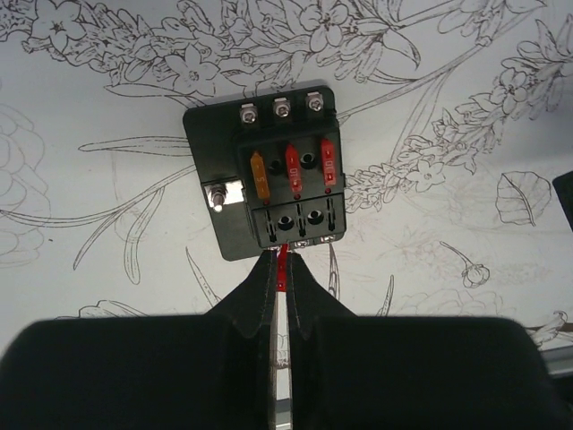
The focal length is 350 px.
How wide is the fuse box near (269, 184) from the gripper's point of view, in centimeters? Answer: 7.0 centimeters.
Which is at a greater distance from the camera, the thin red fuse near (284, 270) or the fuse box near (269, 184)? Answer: The fuse box.
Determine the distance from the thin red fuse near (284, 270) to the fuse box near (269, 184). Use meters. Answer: 0.053 meters.
